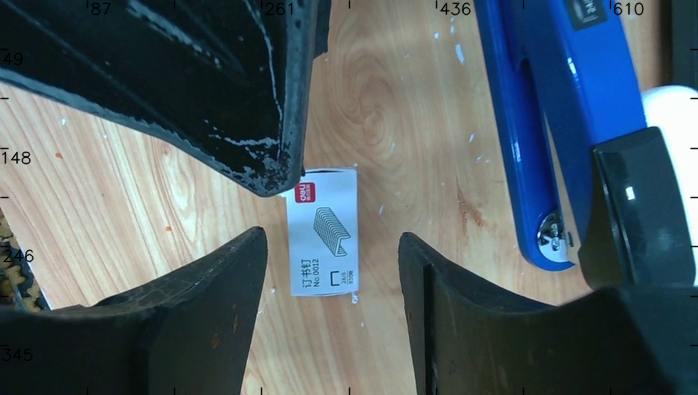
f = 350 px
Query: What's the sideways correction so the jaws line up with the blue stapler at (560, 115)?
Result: For the blue stapler at (560, 115): 86 millimetres to the right.
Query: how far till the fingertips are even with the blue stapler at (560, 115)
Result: Around 26 millimetres forward.
